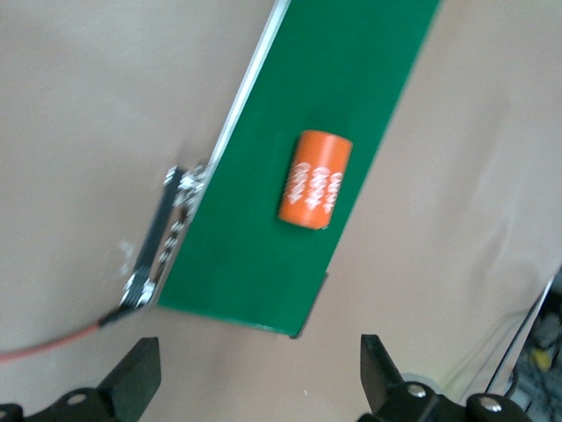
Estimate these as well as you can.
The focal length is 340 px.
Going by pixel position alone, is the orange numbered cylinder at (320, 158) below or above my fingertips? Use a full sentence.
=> In the 2D image, the orange numbered cylinder at (320, 158) is above the fingertips.
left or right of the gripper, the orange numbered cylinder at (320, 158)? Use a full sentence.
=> Horizontally, the orange numbered cylinder at (320, 158) is offset from the gripper to the right.
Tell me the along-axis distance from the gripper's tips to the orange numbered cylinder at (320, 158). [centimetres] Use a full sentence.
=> Only counting the approach direction, the orange numbered cylinder at (320, 158) is forward of the fingertip plane by 14.5 cm.
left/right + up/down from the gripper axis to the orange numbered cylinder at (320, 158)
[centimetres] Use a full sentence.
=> To center the orange numbered cylinder at (320, 158) on the tool axis, the gripper moves 4.3 cm right and 9.9 cm up.
